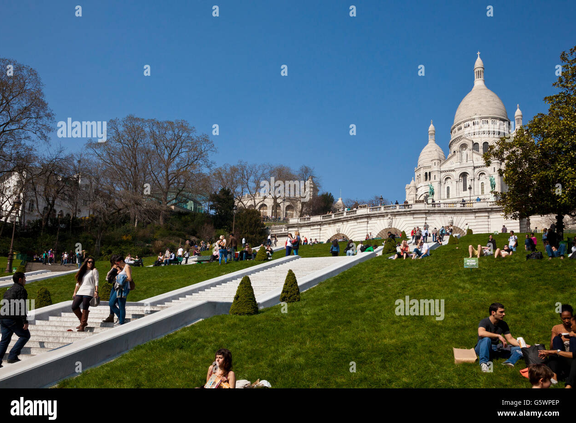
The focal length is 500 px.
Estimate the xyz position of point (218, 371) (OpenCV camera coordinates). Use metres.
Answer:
(-0.97, 2.24, 6.93)

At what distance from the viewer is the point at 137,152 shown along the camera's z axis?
53636 mm

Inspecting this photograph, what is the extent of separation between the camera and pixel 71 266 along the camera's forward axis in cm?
3213

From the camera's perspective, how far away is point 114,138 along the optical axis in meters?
52.5

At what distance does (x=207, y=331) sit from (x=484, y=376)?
19.1 feet

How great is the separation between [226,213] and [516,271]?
140ft

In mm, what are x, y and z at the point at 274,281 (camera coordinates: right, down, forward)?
(-565, 2825, 20047)

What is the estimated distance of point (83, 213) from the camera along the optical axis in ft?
200

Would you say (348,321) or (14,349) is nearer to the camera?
(14,349)

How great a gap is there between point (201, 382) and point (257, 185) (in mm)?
67048

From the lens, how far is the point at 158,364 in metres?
8.99

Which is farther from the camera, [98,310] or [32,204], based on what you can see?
[32,204]

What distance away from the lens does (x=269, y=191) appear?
7404 centimetres

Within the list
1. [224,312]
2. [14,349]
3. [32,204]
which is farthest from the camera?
[32,204]

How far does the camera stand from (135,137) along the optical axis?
174ft

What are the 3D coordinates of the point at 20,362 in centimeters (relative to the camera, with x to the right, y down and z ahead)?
(-454, 256, 839)

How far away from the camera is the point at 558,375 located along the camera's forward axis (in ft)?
24.5

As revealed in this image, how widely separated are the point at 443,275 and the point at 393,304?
4.23 m

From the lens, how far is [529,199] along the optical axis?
2270 centimetres

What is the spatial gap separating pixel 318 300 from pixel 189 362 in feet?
19.3

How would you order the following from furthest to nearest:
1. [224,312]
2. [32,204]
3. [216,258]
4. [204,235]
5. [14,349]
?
[204,235], [32,204], [216,258], [224,312], [14,349]

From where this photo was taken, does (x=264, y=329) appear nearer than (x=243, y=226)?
Yes
